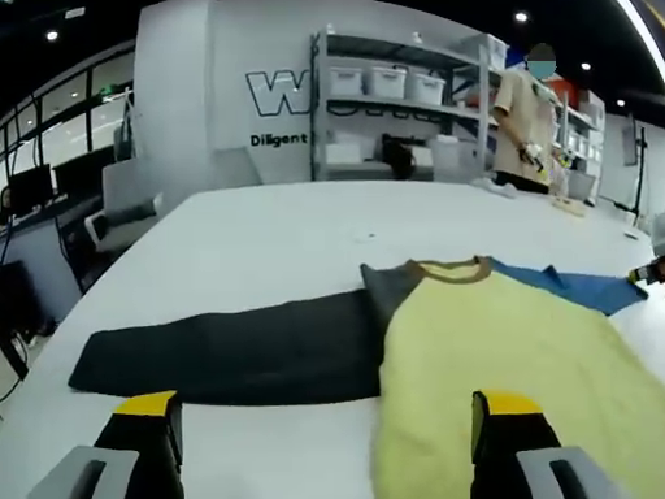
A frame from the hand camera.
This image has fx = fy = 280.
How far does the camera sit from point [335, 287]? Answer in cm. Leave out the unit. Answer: 32.4
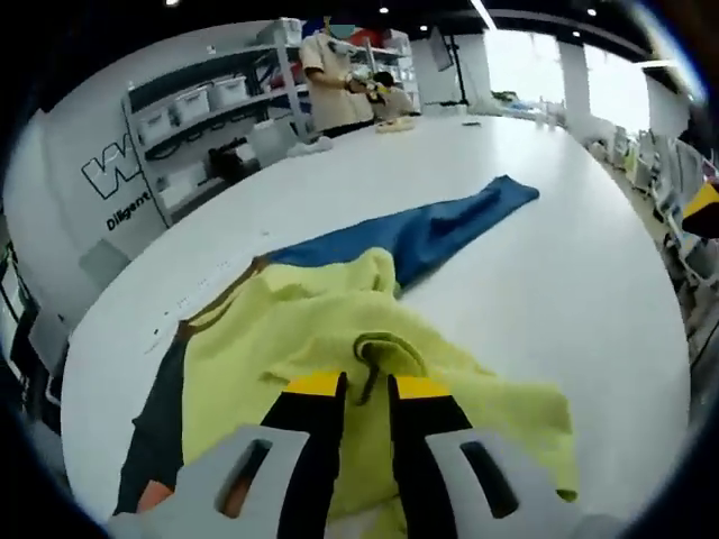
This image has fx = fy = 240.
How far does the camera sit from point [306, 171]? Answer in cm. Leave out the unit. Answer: 61.8
